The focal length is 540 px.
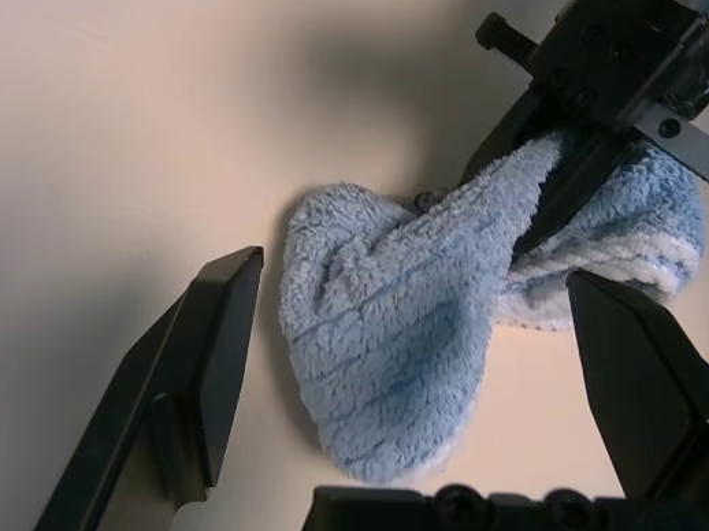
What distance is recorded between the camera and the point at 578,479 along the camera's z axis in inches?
10.76

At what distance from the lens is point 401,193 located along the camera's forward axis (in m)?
0.263

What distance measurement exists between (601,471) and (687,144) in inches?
7.23

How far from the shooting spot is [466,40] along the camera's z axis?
0.296m

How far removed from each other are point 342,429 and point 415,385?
0.099 feet

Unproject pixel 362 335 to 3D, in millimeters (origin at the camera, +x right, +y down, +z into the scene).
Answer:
(3, 25, 193)

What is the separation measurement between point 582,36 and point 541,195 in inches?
2.23

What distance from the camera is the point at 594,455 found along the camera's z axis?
279mm

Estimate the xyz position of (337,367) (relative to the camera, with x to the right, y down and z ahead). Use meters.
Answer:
(-0.006, 0.036, 0.195)

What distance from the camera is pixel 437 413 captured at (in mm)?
187

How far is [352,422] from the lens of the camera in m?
0.192

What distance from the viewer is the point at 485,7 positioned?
1.001 ft

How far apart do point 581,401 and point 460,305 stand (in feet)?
0.455

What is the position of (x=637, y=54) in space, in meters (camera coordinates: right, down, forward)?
(0.094, -0.070, 0.174)

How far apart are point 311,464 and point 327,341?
0.067 m

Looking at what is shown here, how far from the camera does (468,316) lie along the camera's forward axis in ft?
0.619

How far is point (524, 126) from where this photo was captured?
20.5 centimetres
